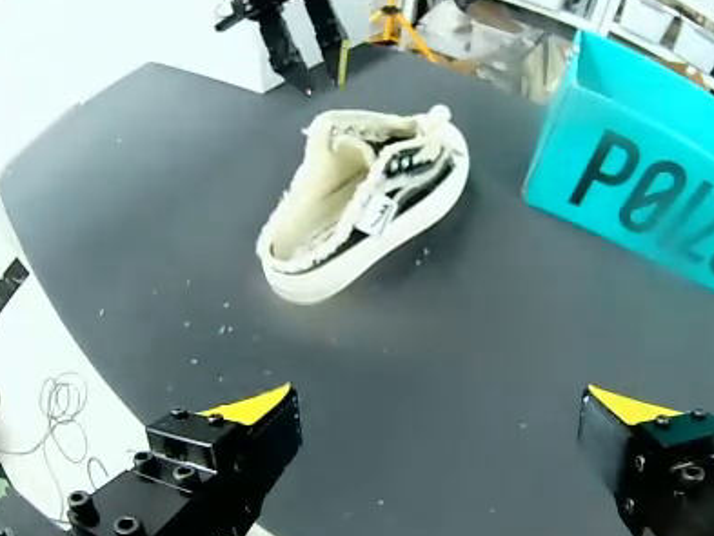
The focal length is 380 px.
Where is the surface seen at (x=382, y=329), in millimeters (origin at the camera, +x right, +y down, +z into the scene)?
(20, 50, 308)

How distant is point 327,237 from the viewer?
1.010 feet

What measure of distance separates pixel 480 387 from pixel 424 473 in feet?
0.266

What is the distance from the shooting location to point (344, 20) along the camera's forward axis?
586 mm

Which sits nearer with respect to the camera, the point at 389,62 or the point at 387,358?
the point at 387,358

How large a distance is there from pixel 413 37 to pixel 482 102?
5.694 feet

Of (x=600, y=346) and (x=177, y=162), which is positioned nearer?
(x=600, y=346)

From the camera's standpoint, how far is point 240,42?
489mm

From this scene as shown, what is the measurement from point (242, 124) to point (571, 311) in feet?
1.520

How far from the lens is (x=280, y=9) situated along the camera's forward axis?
26.1 centimetres

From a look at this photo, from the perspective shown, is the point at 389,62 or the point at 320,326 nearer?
the point at 320,326

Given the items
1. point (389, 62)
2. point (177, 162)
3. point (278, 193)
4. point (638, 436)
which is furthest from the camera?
point (389, 62)

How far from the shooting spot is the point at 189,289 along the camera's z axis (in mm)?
331

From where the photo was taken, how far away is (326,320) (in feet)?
1.029

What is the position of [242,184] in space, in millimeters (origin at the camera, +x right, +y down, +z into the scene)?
(-132, -91, 414)

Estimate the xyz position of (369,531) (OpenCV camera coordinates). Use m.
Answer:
(-0.002, 0.177, 0.216)

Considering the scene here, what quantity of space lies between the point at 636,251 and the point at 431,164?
0.262 meters

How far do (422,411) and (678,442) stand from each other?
22.8 cm

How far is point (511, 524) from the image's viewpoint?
21.2 cm

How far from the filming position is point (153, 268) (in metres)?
0.346

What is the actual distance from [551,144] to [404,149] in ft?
0.520

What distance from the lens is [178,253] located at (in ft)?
1.168

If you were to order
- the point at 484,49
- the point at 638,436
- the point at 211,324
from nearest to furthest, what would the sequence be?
the point at 638,436 < the point at 211,324 < the point at 484,49
